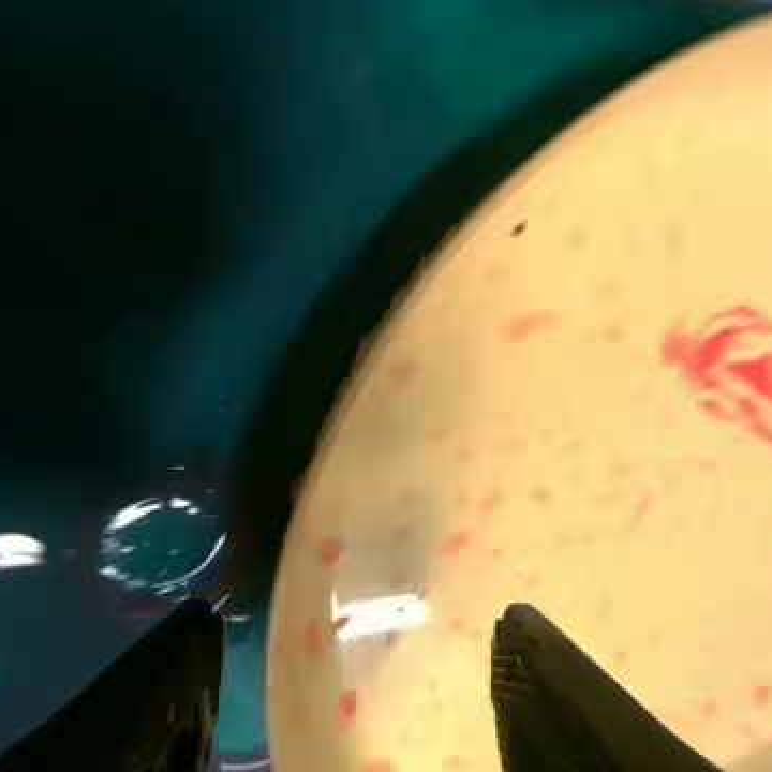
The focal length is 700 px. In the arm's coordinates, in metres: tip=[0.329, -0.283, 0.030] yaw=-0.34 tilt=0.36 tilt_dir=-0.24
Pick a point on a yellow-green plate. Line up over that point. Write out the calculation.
Yellow-green plate: pixel (678, 429)
Spot straight below the gripper: (309, 545)
Gap right in the picture: about 0.076 m
Gap up in the picture: about 0.007 m
Picture right, in the arm's axes = (cos(yaw), sin(yaw)) = (cos(-0.34), sin(-0.34)) = (0.943, -0.333)
Picture up, in the arm's axes = (-sin(yaw), cos(yaw)) = (0.333, 0.943)
Move = gap right * picture right + gap up * picture up = 0.076 * (0.943, -0.333) + 0.007 * (0.333, 0.943) = (0.074, -0.019) m
New position = tip + move = (0.329, -0.283) + (0.074, -0.019) = (0.403, -0.302) m
Distance to move = sqrt(0.074^2 + (-0.019)^2) = 0.076 m
Lined up to begin with (within 0.02 m)? 0.076 >= 0.02, so no
